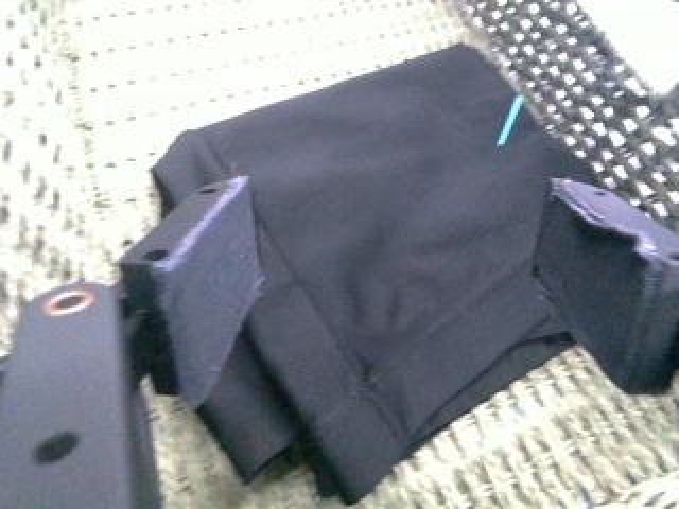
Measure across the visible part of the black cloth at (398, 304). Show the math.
True size ≈ 17.1 cm
Endpoints: (330, 88), (438, 428)
Size in the image = √((438 - 330)² + (428 - 88)²) = 357 px
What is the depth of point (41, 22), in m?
0.23
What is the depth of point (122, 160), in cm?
23.0
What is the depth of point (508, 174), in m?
0.23
